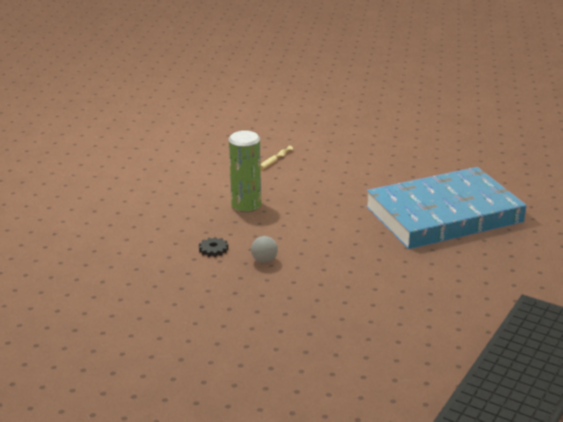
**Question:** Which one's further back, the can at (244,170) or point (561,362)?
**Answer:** can at (244,170)

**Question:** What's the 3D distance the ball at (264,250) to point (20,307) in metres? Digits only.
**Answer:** 0.37

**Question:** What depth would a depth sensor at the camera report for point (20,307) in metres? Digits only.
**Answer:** 1.42

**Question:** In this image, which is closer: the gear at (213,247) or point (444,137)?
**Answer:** gear at (213,247)

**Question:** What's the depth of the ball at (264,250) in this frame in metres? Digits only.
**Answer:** 1.49

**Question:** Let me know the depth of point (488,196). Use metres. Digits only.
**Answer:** 1.63

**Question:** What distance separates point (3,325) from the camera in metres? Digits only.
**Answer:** 1.38

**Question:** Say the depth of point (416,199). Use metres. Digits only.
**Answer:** 1.63

